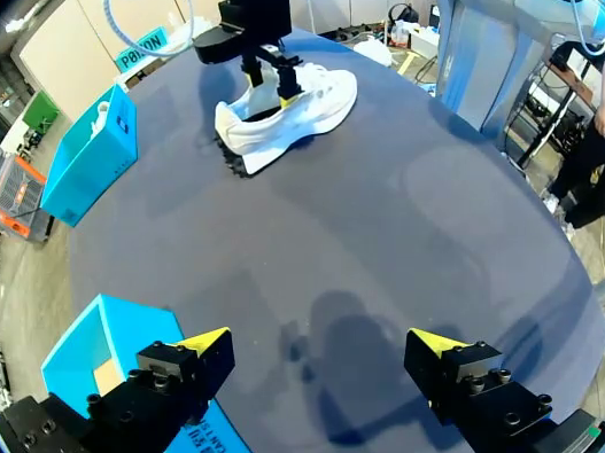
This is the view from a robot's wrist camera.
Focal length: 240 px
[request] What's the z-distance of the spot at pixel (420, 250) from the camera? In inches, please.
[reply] 11.7 inches.
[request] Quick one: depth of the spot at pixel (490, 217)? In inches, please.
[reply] 11.6 inches.
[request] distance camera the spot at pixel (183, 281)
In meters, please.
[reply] 0.338 meters.
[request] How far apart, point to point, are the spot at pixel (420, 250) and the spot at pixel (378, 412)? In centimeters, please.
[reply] 22.1 centimeters.
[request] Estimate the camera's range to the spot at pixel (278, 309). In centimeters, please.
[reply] 29.9 centimeters.
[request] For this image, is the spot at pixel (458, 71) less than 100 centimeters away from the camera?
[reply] Yes.
